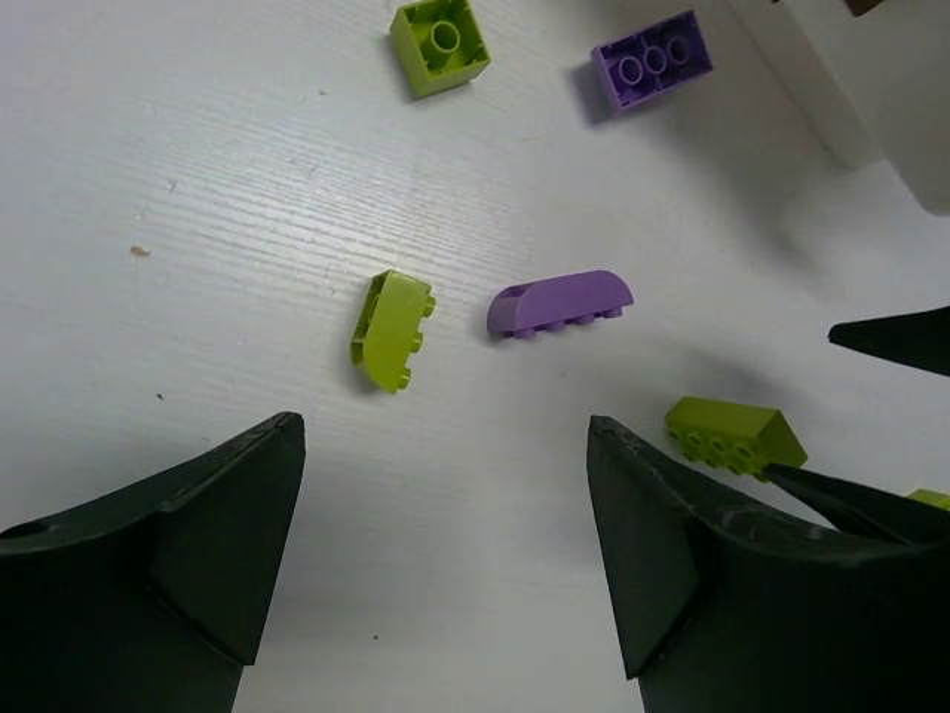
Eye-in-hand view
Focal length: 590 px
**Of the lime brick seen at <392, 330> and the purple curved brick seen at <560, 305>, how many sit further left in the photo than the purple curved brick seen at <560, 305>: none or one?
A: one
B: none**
A

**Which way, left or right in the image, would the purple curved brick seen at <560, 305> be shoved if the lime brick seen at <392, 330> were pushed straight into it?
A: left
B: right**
B

